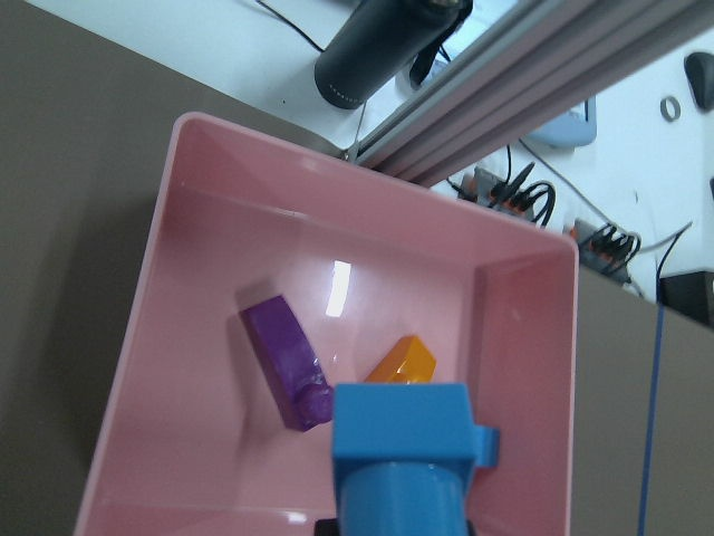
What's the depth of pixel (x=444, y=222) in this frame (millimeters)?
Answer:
Its depth is about 411 mm.
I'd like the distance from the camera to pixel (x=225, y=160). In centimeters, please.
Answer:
Somewhere near 34.7 cm.
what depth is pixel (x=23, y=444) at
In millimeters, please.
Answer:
Roughly 320 mm.
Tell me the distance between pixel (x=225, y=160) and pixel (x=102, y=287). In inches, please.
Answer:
Best guess: 4.8 in.
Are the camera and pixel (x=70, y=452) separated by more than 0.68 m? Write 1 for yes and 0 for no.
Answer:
0
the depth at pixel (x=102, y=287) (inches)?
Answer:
Estimated at 14.0 in.
